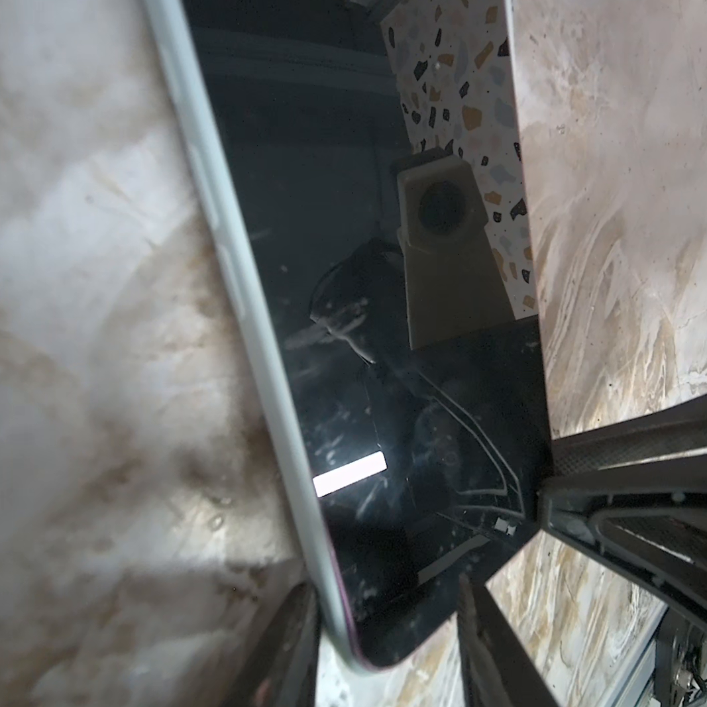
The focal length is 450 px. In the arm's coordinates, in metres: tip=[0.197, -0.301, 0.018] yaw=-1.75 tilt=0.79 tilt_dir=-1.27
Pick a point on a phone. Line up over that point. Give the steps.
Phone: pixel (410, 506)
Going straight down, the gripper lands at: (375, 607)
Gap right in the image ≈ 0.009 m
Gap up in the image ≈ 0.018 m
Image right, in the arm's axes = (cos(yaw), sin(yaw)) = (cos(-1.75), sin(-1.75)) = (-0.178, -0.984)
Image up, in the arm's axes = (-sin(yaw), cos(yaw)) = (0.984, -0.178)
Move = gap right * image right + gap up * image up = 0.009 * (-0.178, -0.984) + 0.018 * (0.984, -0.178) = (0.016, -0.012) m
Goal = tip + move = (0.197, -0.301) + (0.016, -0.012) = (0.213, -0.313) m
Length of the move = sqrt(0.016^2 + (-0.012)^2) = 0.02000 m
Lined up to begin with (within 0.02 m)? 0.02000 >= 0.02, so no
